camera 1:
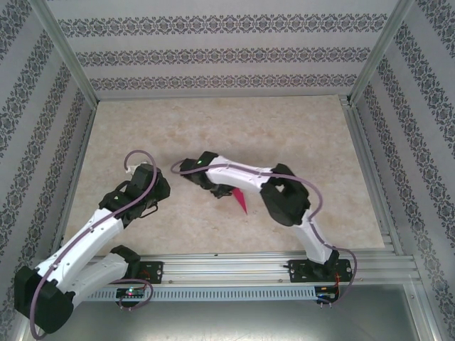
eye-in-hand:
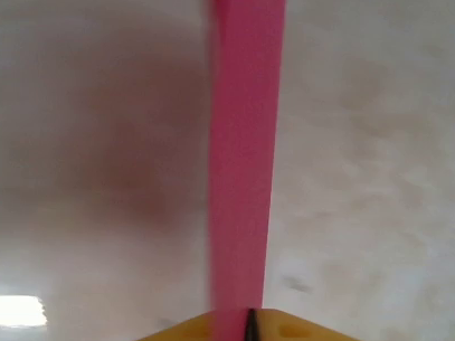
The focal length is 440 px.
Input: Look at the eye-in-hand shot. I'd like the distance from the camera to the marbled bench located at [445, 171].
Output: Around 205 millimeters
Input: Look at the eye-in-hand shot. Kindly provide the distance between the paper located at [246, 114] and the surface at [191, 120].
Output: Around 20 millimeters
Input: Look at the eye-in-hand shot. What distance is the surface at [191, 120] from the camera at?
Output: Around 134 millimeters
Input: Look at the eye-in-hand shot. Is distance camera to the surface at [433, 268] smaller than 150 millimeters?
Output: No
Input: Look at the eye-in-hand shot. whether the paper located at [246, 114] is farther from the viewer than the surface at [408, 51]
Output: No
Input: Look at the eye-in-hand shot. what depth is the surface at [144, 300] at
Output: Around 142 millimeters
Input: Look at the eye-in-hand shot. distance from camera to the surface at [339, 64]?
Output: Around 157 millimeters
